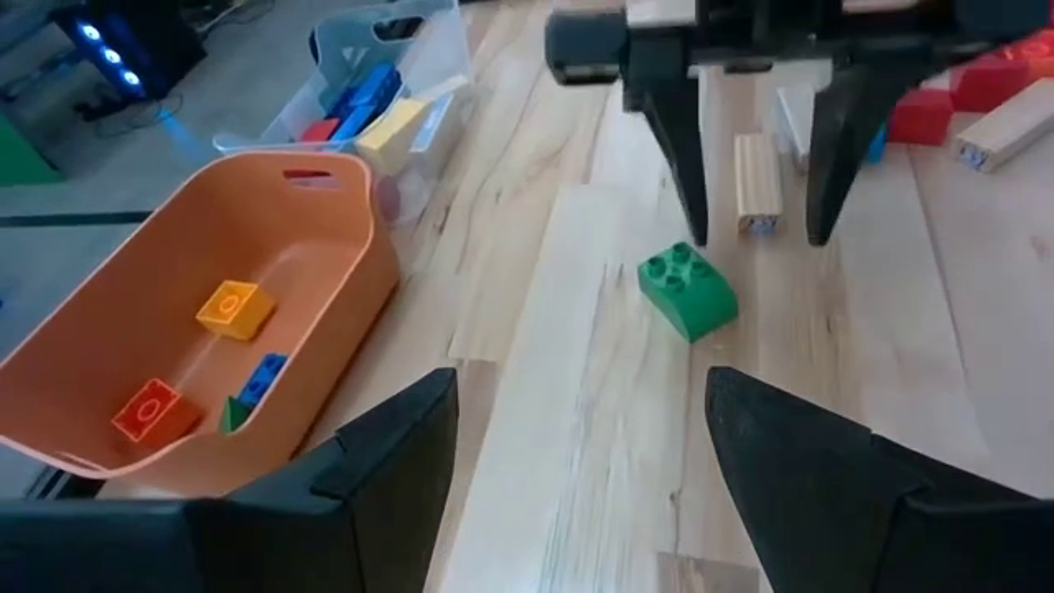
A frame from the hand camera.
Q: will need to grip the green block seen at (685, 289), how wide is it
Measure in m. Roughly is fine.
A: 0.03 meters
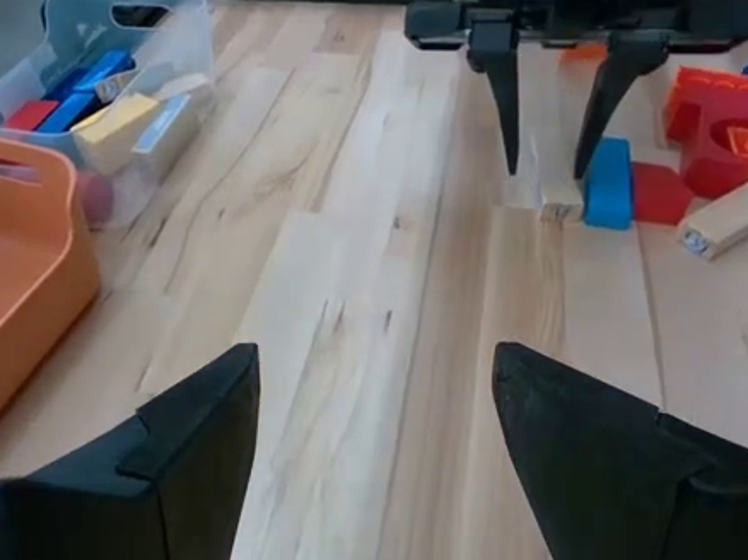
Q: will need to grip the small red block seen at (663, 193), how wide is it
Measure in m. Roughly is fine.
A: 0.03 meters
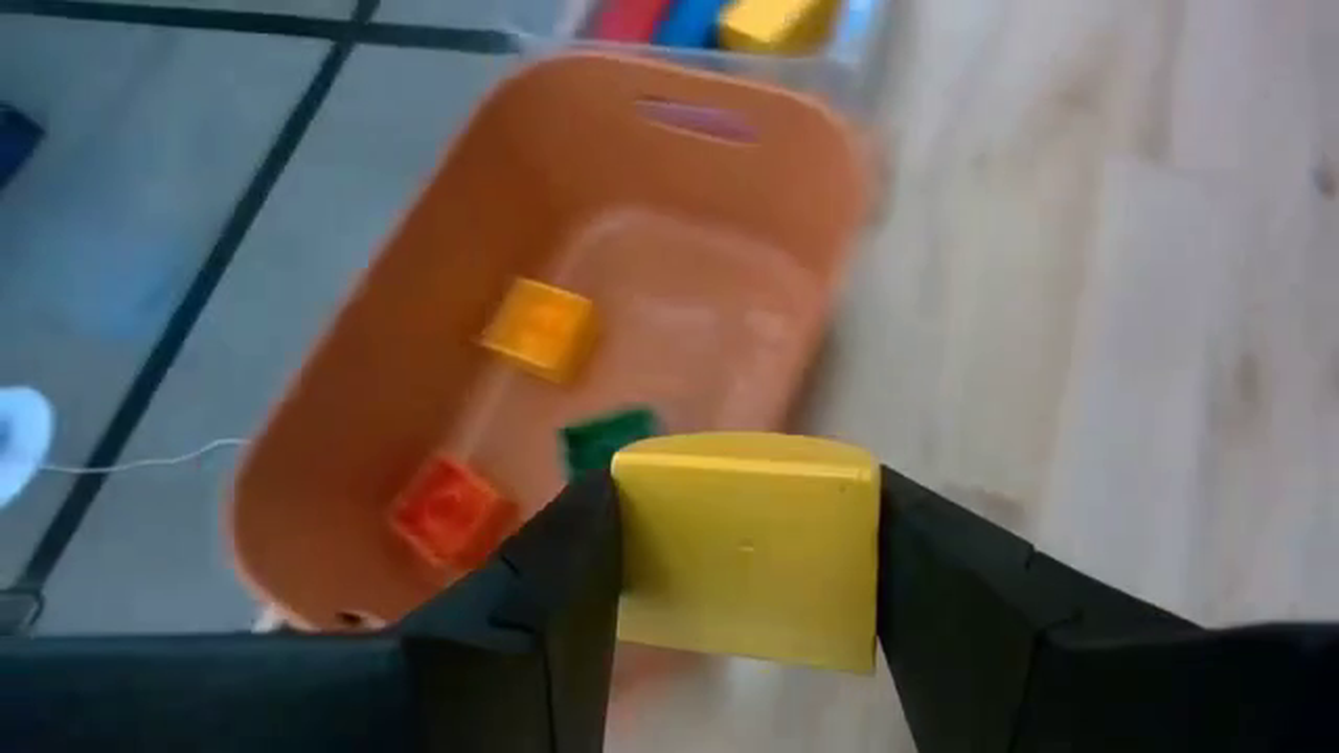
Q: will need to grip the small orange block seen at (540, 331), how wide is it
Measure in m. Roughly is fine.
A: 0.04 meters
